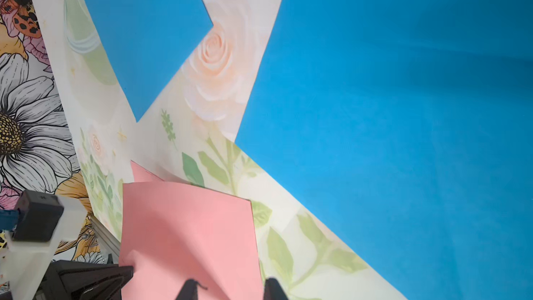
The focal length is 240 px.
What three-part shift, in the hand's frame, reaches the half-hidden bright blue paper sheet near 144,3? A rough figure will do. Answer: Left 9 cm, up 10 cm, forward 22 cm
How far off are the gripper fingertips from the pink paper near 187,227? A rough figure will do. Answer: About 22 cm
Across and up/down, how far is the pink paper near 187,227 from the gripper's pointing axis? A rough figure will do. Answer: Left 6 cm, down 13 cm
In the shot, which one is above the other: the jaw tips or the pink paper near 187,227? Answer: The pink paper near 187,227
